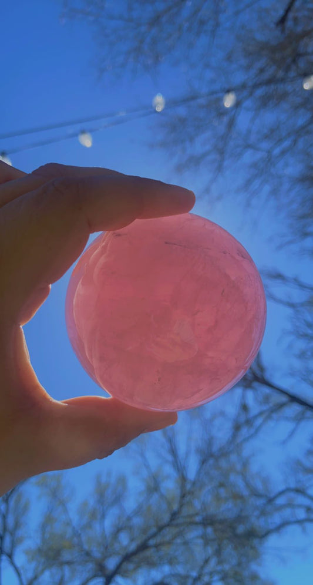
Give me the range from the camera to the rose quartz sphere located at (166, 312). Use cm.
Approximately 17.3 cm.

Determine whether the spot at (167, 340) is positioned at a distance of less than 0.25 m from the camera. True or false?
true

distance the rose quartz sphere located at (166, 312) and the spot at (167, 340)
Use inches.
My estimate is 0.4 in.

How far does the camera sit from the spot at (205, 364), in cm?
Estimated at 18.2 cm.

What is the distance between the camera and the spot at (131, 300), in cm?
About 17.3 cm from the camera.

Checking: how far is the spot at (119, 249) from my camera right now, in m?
Depth: 0.182 m.

